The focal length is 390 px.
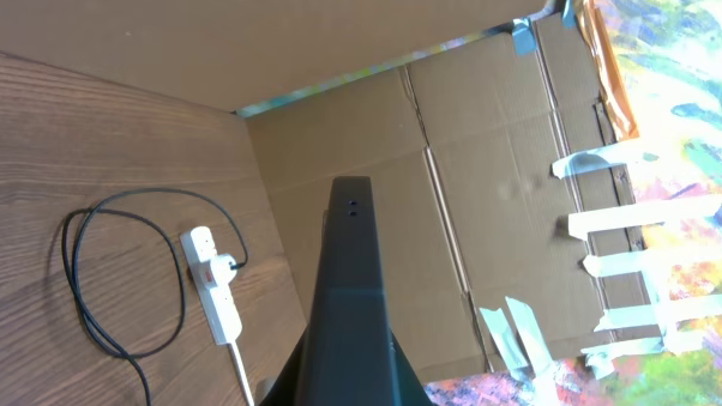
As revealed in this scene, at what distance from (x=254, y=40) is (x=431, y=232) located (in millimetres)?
604

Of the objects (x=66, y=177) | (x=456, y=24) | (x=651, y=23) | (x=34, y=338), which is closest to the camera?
(x=34, y=338)

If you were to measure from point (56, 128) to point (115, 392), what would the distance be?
0.335 metres

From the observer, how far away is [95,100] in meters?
0.554

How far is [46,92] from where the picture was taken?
0.480 meters

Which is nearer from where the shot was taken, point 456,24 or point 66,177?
point 66,177

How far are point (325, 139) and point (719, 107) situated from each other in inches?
35.19

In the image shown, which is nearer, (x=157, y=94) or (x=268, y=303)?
(x=157, y=94)

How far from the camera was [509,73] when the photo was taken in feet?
3.042

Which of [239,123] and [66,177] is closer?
[66,177]

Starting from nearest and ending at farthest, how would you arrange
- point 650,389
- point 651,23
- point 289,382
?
point 289,382 < point 651,23 < point 650,389

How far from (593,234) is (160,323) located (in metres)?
0.923

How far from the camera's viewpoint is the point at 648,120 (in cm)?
88.9

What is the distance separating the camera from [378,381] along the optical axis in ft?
0.206

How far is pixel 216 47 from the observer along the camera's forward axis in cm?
59.9

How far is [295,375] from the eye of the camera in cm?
6.7

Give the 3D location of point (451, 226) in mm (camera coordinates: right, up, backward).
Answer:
(225, -60, -974)

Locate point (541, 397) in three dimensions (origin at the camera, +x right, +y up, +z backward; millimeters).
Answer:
(455, -490, -980)

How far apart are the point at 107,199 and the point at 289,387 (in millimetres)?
570

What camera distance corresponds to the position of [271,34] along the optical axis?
2.012ft

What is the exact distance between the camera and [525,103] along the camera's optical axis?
0.927 m

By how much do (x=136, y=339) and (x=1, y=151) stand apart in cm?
27.2

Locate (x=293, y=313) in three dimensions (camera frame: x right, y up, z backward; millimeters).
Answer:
(-174, -284, -998)
